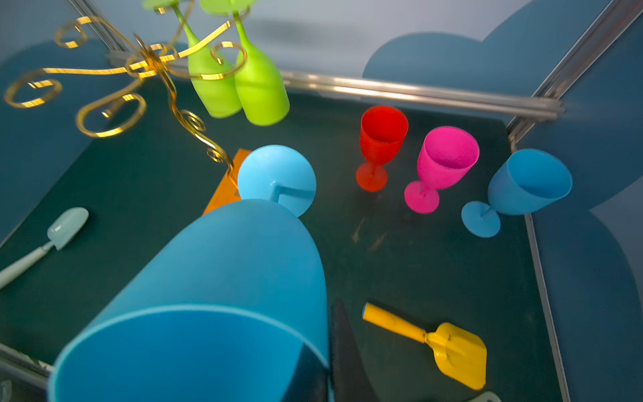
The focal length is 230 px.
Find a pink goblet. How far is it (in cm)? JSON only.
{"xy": [449, 152], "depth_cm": 40.9}
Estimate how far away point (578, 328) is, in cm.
37.6
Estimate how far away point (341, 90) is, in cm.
61.2
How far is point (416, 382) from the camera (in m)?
0.36
